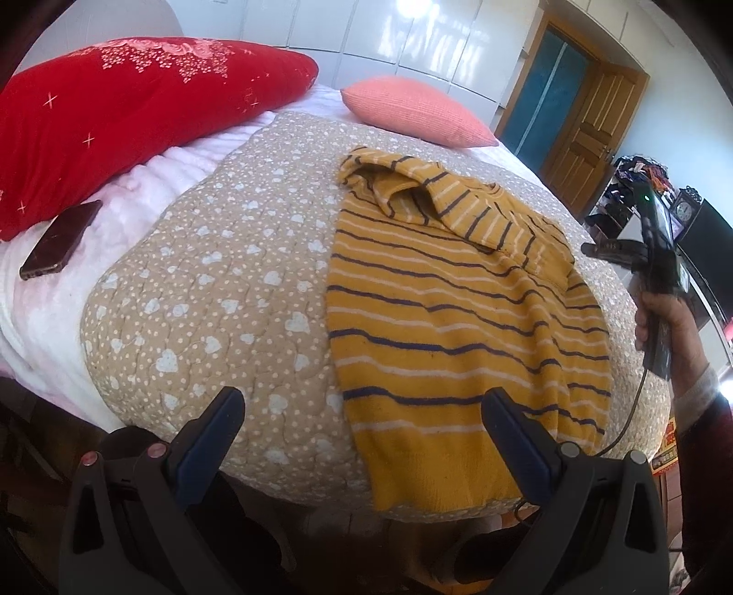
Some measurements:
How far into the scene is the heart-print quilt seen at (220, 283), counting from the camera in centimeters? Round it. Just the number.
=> 20
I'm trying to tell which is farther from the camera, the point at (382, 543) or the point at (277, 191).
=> point at (382, 543)
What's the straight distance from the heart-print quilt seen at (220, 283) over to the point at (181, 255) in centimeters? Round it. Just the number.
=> 6
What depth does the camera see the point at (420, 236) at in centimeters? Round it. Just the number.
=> 30
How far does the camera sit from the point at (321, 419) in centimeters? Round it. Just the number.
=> 17
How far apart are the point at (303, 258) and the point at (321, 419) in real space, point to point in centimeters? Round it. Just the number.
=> 14
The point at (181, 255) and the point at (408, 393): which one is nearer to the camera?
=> point at (408, 393)
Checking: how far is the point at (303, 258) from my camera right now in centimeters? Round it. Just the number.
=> 24
